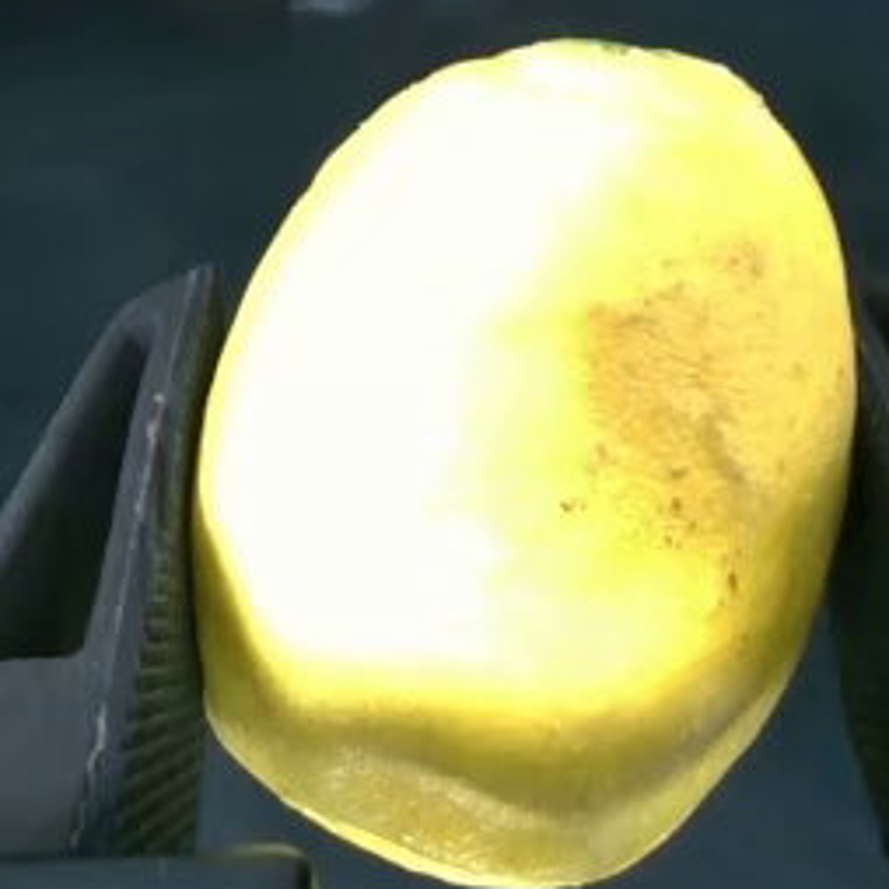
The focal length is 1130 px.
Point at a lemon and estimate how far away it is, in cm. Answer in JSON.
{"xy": [533, 411], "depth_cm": 7.8}
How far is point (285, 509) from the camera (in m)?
0.084
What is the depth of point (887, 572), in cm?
8.6
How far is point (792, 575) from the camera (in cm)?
8.5
